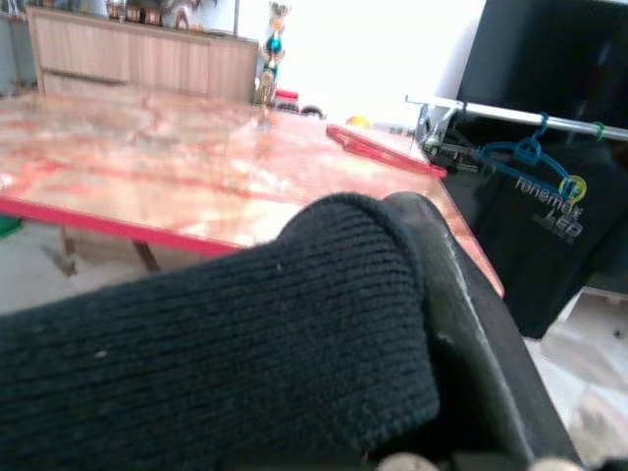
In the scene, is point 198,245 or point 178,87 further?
point 178,87

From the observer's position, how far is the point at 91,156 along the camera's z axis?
1.651 ft

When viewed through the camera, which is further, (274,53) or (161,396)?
(274,53)

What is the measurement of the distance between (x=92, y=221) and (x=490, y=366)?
0.40 meters

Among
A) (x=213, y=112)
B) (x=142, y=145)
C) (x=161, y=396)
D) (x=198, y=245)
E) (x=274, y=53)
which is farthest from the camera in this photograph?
(x=274, y=53)

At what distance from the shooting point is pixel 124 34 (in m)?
1.15

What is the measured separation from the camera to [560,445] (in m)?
0.07

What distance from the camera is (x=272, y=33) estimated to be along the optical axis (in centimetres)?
160.4

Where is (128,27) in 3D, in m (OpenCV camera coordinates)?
(-0.541, -0.595, 1.143)

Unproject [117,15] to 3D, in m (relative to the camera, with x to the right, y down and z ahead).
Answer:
(-0.591, -0.653, 1.182)

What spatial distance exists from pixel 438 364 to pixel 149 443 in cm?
5.1

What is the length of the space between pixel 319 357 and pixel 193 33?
1.33 meters

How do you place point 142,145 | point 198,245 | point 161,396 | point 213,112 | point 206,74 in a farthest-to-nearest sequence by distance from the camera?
point 206,74 → point 213,112 → point 142,145 → point 198,245 → point 161,396

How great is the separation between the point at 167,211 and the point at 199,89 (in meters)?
0.91

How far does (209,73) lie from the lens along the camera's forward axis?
1.18 meters

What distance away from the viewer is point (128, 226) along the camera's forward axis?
378 mm

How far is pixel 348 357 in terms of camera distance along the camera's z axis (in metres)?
0.06

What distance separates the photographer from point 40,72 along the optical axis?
122.2 cm

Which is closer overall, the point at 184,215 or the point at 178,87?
the point at 184,215

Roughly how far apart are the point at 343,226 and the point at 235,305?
2.2cm

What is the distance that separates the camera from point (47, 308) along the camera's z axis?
6.1 cm

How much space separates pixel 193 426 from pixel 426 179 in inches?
27.06

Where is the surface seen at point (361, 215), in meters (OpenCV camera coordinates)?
(0.008, -0.003, 0.064)
